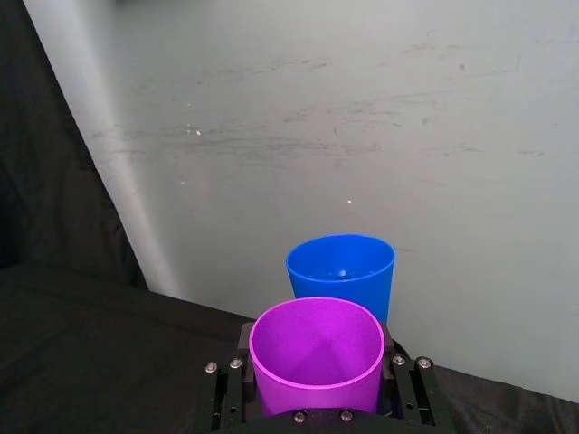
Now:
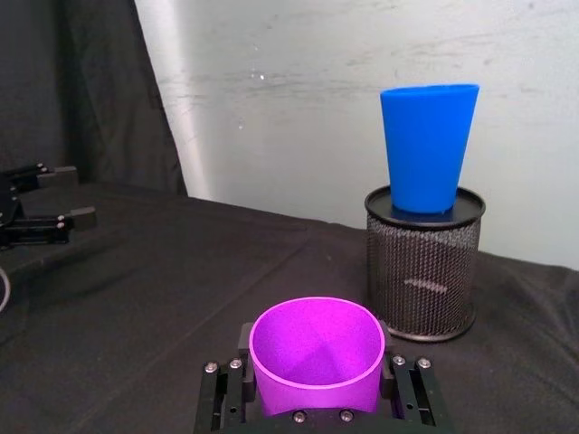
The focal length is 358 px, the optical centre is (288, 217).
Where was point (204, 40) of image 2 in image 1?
[134, 94]
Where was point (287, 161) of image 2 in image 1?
[235, 217]
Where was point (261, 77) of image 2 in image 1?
[198, 133]
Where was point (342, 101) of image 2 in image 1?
[284, 158]
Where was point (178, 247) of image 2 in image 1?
[99, 375]
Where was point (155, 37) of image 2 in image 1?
[81, 91]
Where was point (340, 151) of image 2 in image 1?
[288, 207]
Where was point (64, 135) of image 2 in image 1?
out of view
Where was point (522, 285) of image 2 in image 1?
[474, 423]
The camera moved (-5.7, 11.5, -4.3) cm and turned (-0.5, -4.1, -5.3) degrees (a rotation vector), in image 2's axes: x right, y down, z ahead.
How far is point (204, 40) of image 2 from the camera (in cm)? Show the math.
In image 1: (134, 94)
Lens distortion: small
Without the rotation = (134, 94) rotated by (0.5, 4.1, 5.3) degrees = (175, 82)
Disparity in y = 82 - 40 = 42 px
Pixels from centre = 82 - 217 = -135 px
Depth = (focal length * move down - pixels from centre * move ahead) / disparity = (358 * 11.5 - (-135) * (-4.3)) / 42 = (4117 - 580.5) / 42 = 3536.5 / 42 = 84.2 cm
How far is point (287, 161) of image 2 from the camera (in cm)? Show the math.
In image 1: (235, 217)
Lens distortion: small
Without the rotation = (235, 217) rotated by (0.5, 4.1, 5.3) degrees = (261, 210)
Disparity in y = 210 - 161 = 49 px
Pixels from centre = 210 - 217 = -7 px
Depth = (focal length * move down - pixels from centre * move ahead) / disparity = (358 * 11.5 - (-7) * (-4.3)) / 49 = (4117 - 30.1) / 49 = 4086.9 / 49 = 83.4 cm
